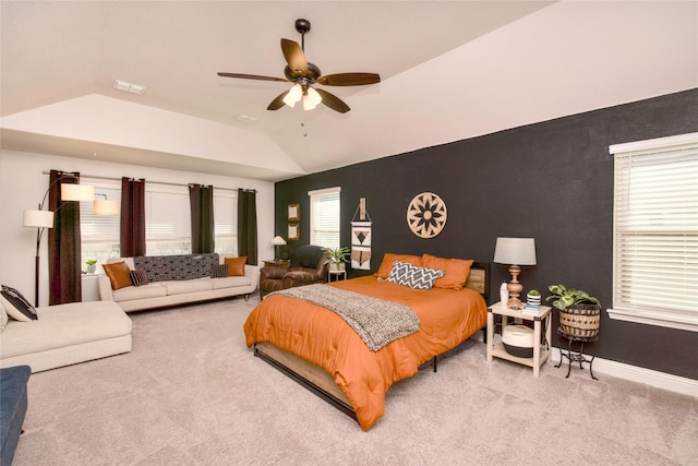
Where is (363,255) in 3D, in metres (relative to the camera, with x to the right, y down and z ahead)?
(0.25, 0.40, 5.29)

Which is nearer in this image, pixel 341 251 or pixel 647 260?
pixel 647 260

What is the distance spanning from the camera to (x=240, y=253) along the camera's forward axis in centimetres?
667

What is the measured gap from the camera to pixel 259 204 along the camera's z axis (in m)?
7.13

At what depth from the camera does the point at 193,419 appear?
2197mm

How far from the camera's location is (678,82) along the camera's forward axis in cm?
252

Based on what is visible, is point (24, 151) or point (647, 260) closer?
point (647, 260)

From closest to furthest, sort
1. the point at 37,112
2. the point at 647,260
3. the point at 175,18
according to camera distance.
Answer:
the point at 175,18 → the point at 647,260 → the point at 37,112

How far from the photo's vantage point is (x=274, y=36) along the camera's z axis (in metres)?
2.58

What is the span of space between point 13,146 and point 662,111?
748 cm

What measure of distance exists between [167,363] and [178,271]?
2.74m

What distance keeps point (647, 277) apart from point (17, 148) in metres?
7.71

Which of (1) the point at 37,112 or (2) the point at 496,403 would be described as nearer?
(2) the point at 496,403

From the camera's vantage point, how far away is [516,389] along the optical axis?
2629 millimetres

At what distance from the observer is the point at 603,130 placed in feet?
9.67

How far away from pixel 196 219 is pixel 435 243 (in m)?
4.54

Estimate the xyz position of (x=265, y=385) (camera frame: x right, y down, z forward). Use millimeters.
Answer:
(-731, 1337, 2678)

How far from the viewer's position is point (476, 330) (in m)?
3.38

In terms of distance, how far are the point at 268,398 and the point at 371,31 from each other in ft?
10.2

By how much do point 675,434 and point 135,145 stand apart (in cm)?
608

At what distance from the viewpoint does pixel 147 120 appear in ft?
14.0

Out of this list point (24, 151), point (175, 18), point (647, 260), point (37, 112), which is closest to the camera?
point (175, 18)

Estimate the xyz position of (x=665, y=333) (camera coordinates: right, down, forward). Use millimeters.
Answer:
(2770, 877, 2674)
